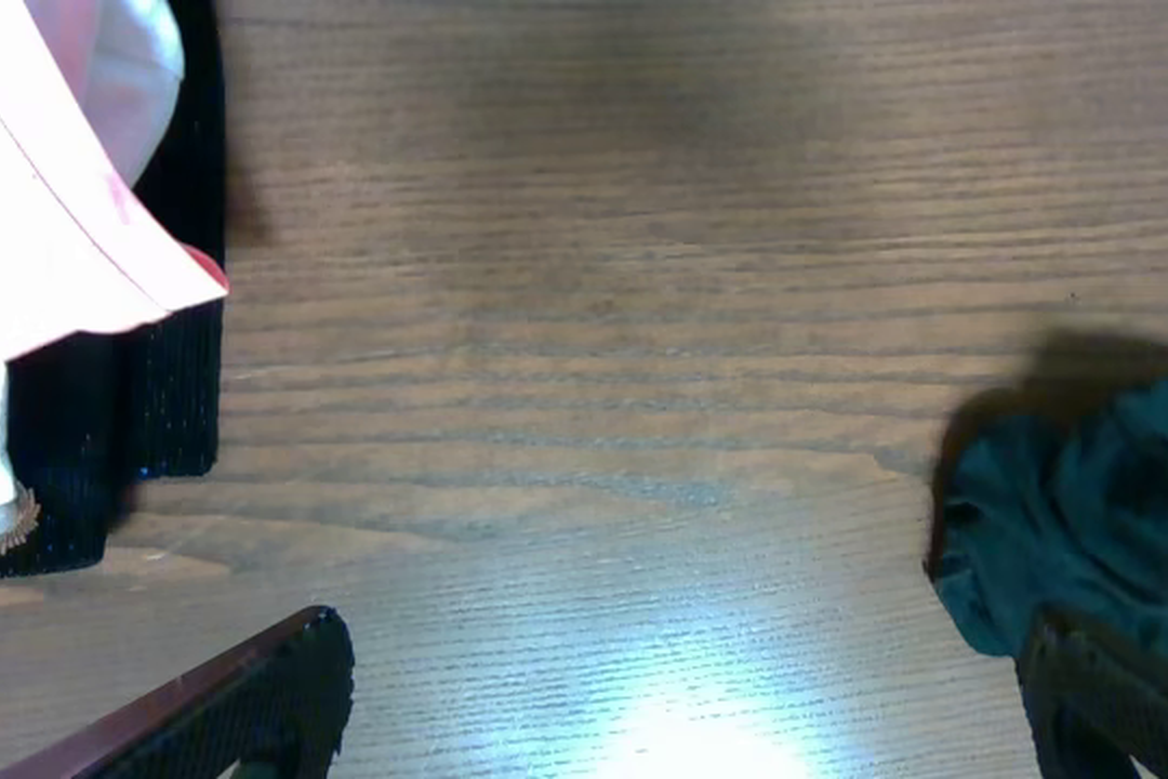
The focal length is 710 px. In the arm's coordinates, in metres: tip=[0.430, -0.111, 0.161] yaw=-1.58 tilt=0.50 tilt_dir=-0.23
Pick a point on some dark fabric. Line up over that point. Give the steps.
Dark fabric: at (1164, 520)
Where the gripper would land: (613, 496)
Offset right in the picture ~ 0.199 m
Offset up in the picture ~ -0.005 m
Picture right, in the arm's axes = (cos(yaw), sin(yaw)) = (cos(-1.58), sin(-1.58)) = (-0.009, -1.000)
Picture up, in the arm's axes = (-sin(yaw), cos(yaw)) = (1.000, -0.009)
Move = offset right * picture right + offset up * picture up = 0.199 * (-0.009, -1.000) + (-0.005) * (1.000, -0.009) = (-0.007, -0.199) m
New position = tip + move = (0.430, -0.111) + (-0.007, -0.199) = (0.423, -0.310) m
Length of the move = sqrt((-0.007)**2 + (-0.199)**2) = 0.199 m
Lined up before moving (within 0.02 m)? 0.199 >= 0.02, so no
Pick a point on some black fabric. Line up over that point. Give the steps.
Black fabric: at (111, 392)
Where the gripper would land: (613, 496)
Offset right in the picture ~ -0.161 m
Offset up in the picture ~ 0.036 m
Picture right, in the arm's axes = (cos(yaw), sin(yaw)) = (cos(-1.58), sin(-1.58)) = (-0.009, -1.000)
Picture up, in the arm's axes = (-sin(yaw), cos(yaw)) = (1.000, -0.009)
Move = offset right * picture right + offset up * picture up = -0.161 * (-0.009, -1.000) + 0.036 * (1.000, -0.009) = (0.037, 0.161) m
New position = tip + move = (0.430, -0.111) + (0.037, 0.161) = (0.467, 0.050) m
Length of the move = sqrt(0.037**2 + 0.161**2) = 0.165 m
Lined up before moving (within 0.02 m)? 0.165 >= 0.02, so no
